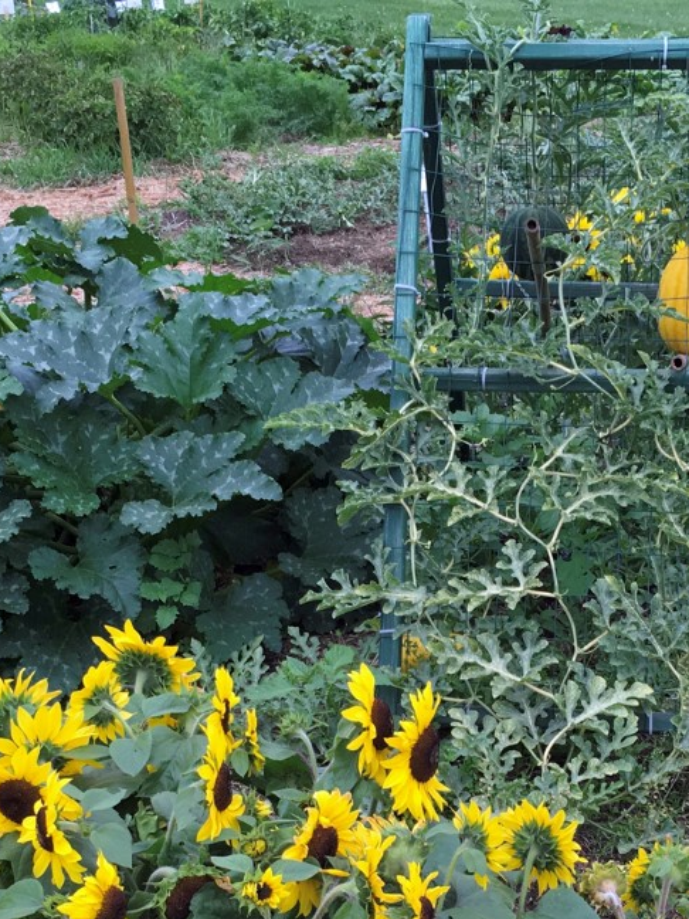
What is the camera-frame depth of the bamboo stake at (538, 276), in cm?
255.9
